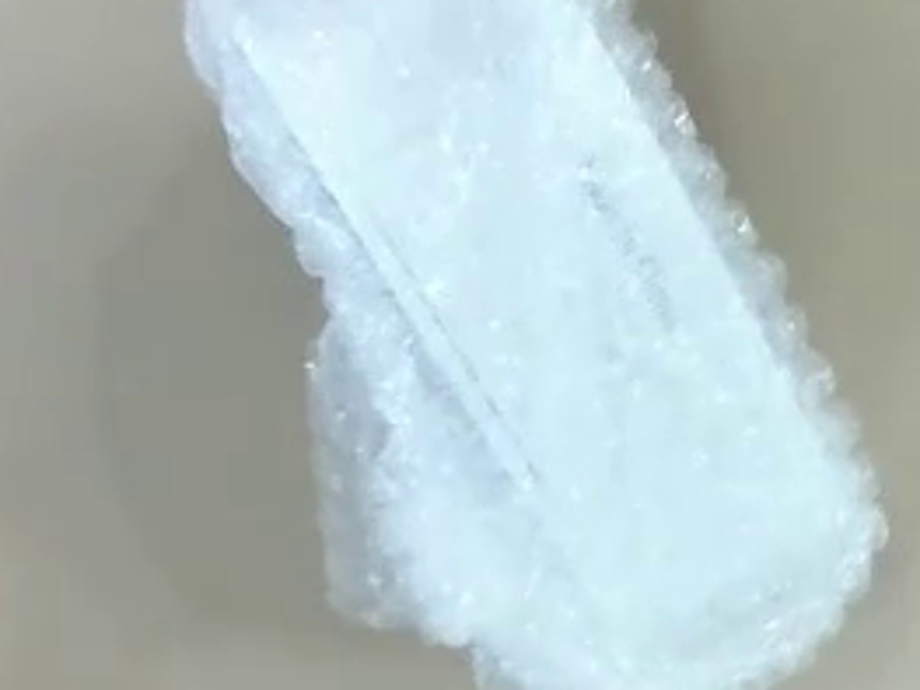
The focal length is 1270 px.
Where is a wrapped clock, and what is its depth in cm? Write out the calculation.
Position in the image: (547, 439)
Opposite edges: (309, 383), (724, 189)
Size in pixels = √((724 − 309)² + (383 − 189)²) = 458 px
Physical size ≈ 7.6 cm
Distance from the camera = focal length × physical size / size in pixels = 1270 × 7.6 / 458 = 21.1 cm
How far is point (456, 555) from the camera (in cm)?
21.1
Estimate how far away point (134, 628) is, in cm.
31.5
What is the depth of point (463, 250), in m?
0.184
